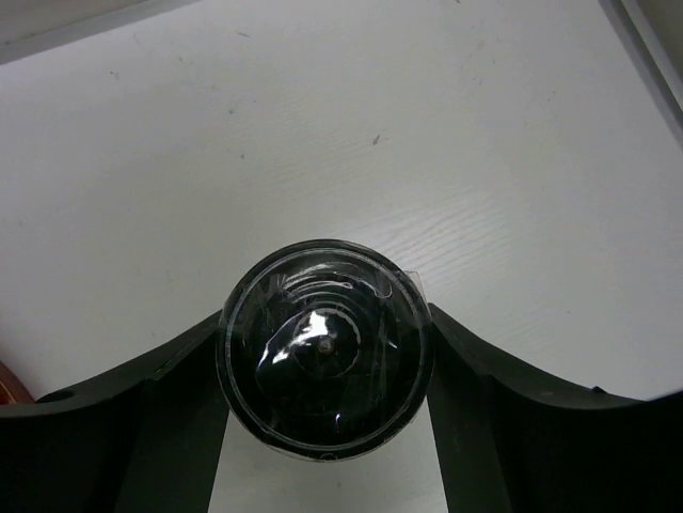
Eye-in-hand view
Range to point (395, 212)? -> The camera is 26.3 cm from point (395, 212).
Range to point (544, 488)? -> The camera is 6.2 cm from point (544, 488).
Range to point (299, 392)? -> The camera is 11.1 cm from point (299, 392).
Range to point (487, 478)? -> The camera is 8.0 cm from point (487, 478).
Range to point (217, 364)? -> The camera is 11.5 cm from point (217, 364).
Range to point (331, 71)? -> The camera is 27.9 cm from point (331, 71).
